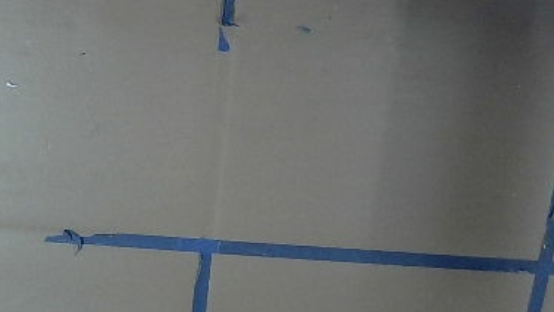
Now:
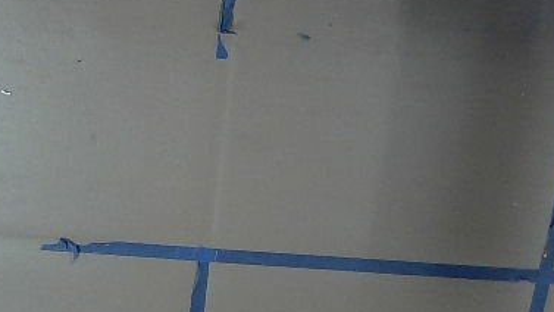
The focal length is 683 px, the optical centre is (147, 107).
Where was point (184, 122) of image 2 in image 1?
[186, 114]
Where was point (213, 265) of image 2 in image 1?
[215, 256]
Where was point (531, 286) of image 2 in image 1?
[530, 277]
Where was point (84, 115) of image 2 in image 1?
[88, 107]
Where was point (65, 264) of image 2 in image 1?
[68, 255]
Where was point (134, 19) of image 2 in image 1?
[137, 12]
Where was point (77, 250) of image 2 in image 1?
[80, 242]
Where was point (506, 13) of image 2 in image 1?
[502, 6]
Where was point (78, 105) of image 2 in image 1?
[82, 97]
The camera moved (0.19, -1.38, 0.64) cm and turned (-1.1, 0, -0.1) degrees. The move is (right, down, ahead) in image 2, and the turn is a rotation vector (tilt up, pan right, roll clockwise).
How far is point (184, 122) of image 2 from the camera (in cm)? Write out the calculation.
Same point in image 1: (186, 114)
Lens distortion: small
With the camera's turn undone = (186, 114) rotated by (1.1, 0, 0.1) degrees = (186, 101)
Parallax in y = 101 - 122 = -21 px
Pixels from centre = 101 - 107 = -6 px
Depth = (focal length · move down - pixels from centre · move ahead) / parallax = (683 · (-1.38) - (-6) · 0.64) / (-21) = (-942.54 - (-3.84)) / (-21) = -938.7 / (-21) = 44.7 cm
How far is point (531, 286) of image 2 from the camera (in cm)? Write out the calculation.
Same point in image 1: (530, 277)
Lens distortion: small
With the camera's turn undone = (530, 277) rotated by (1.1, 0, 0.1) degrees = (528, 264)
Parallax in y = 264 - 286 = -22 px
Pixels from centre = 264 - 107 = 157 px
Depth = (focal length · move down - pixels from centre · move ahead) / parallax = (683 · (-1.38) - 157 · 0.64) / (-22) = (-942.54 - 100.48) / (-22) = -1043.02 / (-22) = 47.4 cm
